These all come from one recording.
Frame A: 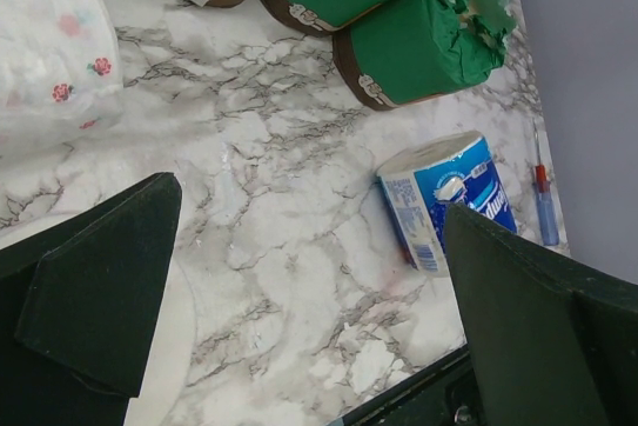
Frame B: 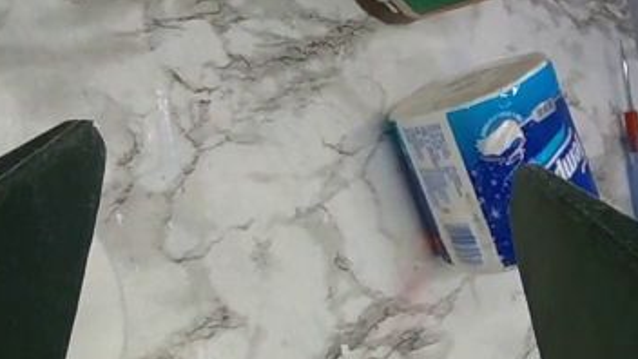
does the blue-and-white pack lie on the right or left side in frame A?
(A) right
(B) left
(A) right
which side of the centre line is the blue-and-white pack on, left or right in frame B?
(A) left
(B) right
(B) right
